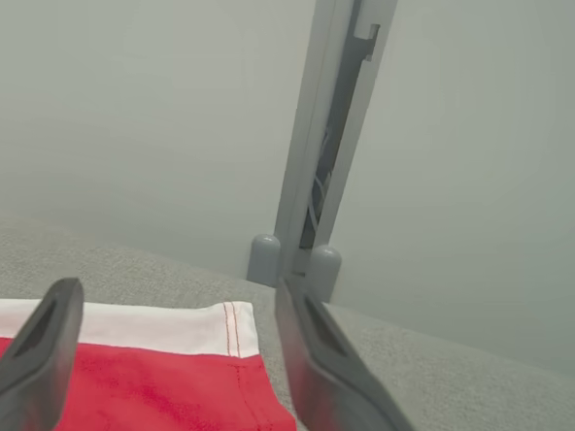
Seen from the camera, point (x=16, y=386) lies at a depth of 6.8cm.
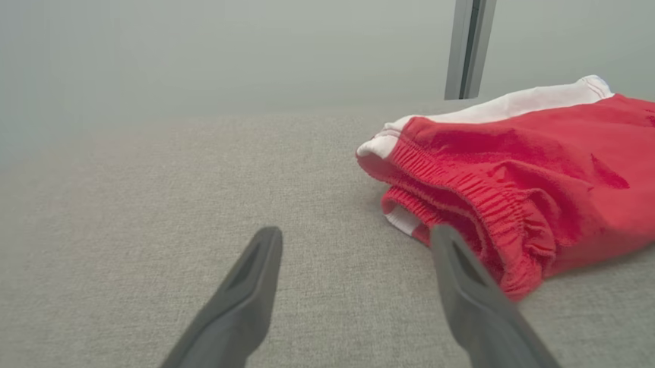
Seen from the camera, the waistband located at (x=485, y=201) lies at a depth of 15.0cm.
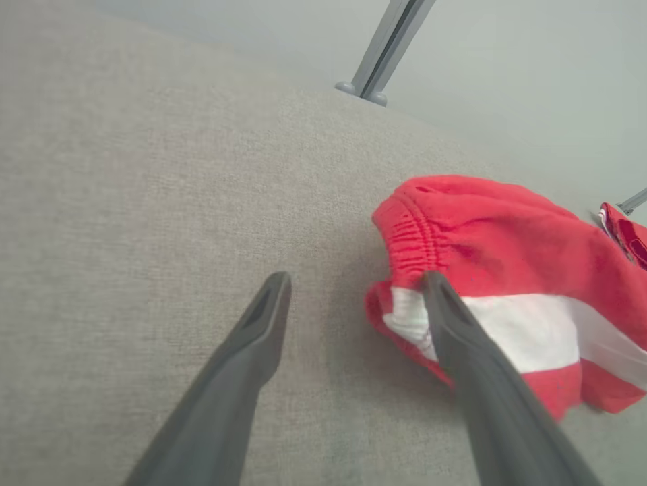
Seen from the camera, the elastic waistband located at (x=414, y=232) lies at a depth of 11.3cm.
